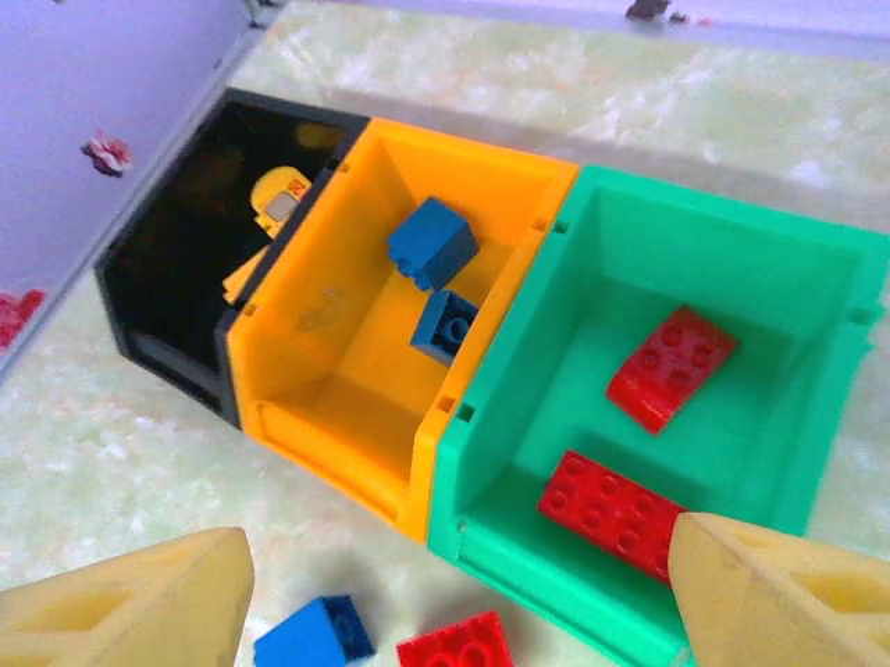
Of the black bin seen at (167, 278) and the orange-yellow bin seen at (334, 375), the object located closer to the end-effector's fingertips is the orange-yellow bin.
In image coordinates, the green bin seen at (779, 264) lies on the following side of the gripper: right.
toward the green bin seen at (779, 264), the camera-relative depth direction for the orange-yellow bin seen at (334, 375): closer
The vertical direction in the picture that takes the orange-yellow bin seen at (334, 375) to the green bin seen at (779, 264) is up.
